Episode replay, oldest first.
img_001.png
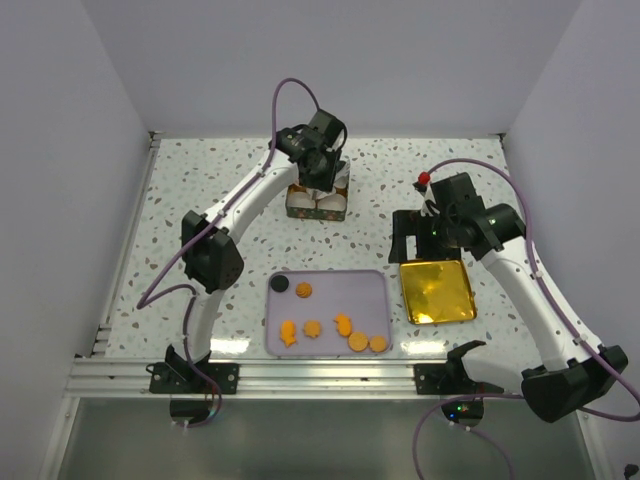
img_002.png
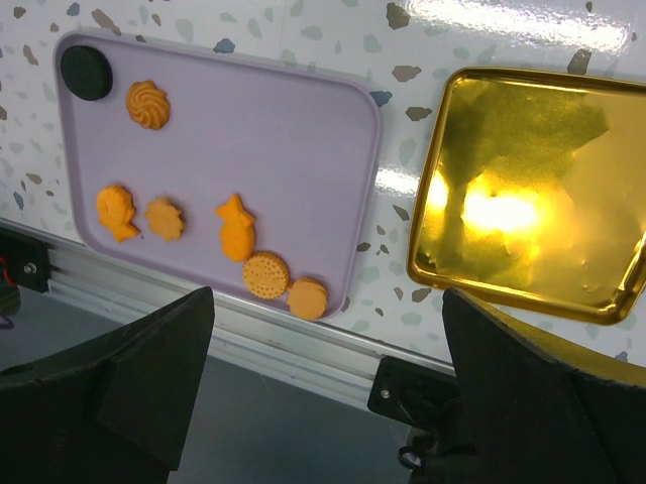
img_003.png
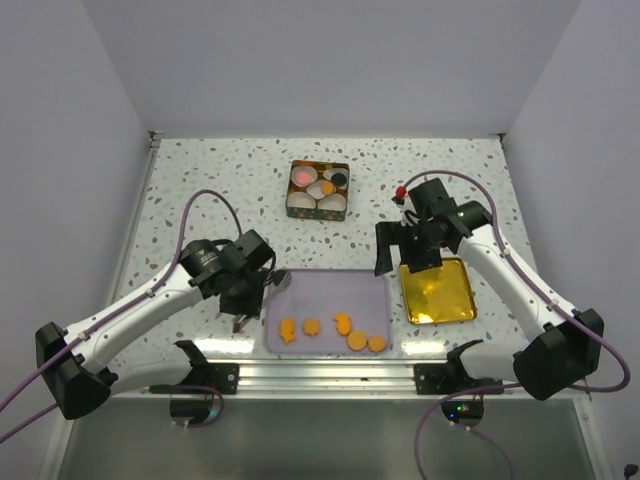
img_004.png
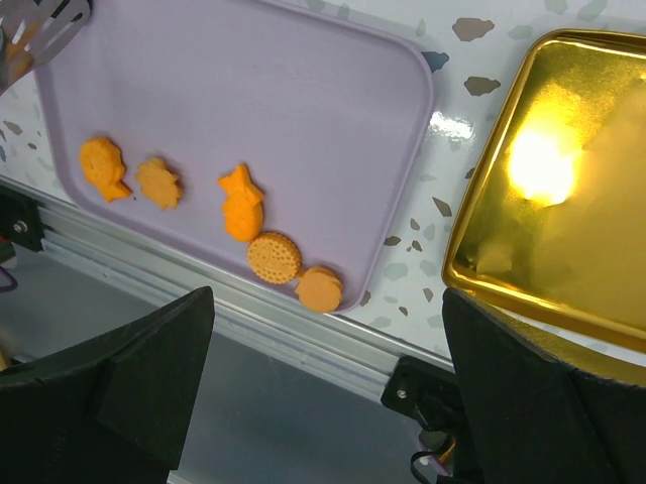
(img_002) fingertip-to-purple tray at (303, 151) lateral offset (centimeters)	left by 2.2
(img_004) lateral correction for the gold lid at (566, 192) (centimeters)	right by 14.5
